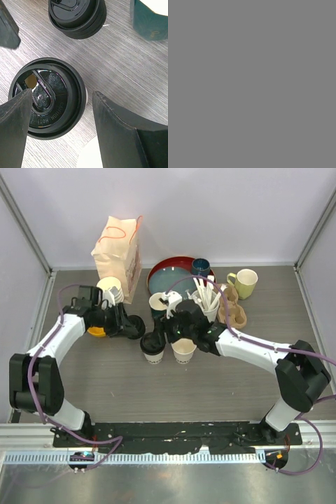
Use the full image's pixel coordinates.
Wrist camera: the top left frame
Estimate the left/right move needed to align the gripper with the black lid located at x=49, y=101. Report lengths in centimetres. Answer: That's 1.3 cm to the left.
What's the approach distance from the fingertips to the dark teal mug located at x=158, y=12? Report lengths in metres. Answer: 0.063 m from the fingertips.
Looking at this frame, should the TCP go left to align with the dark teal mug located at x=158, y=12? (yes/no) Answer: No
